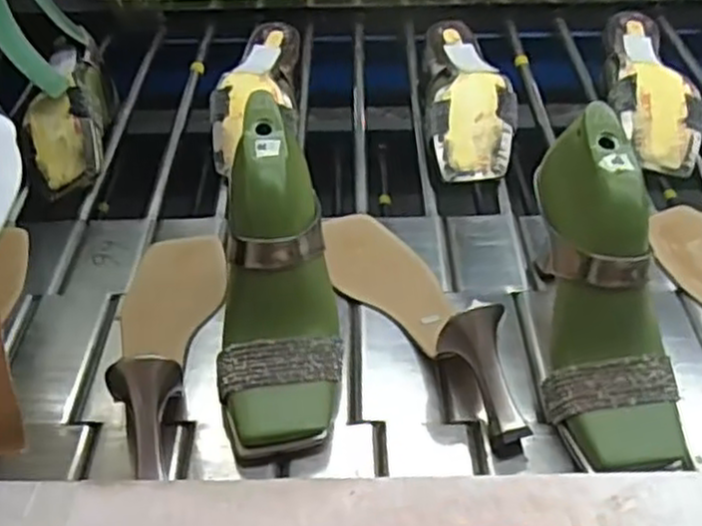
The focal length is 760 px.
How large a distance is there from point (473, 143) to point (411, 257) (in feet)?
0.495

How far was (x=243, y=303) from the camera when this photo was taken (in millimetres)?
509

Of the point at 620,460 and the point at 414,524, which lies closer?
the point at 414,524

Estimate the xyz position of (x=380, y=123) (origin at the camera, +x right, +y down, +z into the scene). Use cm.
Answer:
(4.4, -21.1, 115.3)

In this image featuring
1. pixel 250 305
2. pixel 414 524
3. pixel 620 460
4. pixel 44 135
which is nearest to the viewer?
pixel 414 524

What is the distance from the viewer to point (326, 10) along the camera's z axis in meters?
1.010

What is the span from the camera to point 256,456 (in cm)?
48.8

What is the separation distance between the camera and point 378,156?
3.664ft

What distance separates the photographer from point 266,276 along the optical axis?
0.505 m

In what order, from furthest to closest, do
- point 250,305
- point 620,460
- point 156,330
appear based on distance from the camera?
point 156,330 > point 250,305 > point 620,460

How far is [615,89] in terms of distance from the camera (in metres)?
0.745

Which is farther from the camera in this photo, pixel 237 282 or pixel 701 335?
pixel 701 335

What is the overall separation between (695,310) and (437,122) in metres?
0.278

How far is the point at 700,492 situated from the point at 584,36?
0.660 m

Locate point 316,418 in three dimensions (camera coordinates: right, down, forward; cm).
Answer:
(-2.2, 10.1, 49.2)

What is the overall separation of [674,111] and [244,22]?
548mm

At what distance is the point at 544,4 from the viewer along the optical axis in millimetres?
1005

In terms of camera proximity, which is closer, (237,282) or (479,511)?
(479,511)

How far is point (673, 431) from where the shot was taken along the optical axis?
49.2 cm

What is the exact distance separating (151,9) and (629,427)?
0.765 metres

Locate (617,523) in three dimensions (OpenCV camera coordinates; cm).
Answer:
(13.8, 13.5, 40.2)

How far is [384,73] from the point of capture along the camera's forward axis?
45.46 inches

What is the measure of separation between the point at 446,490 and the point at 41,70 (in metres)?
0.523
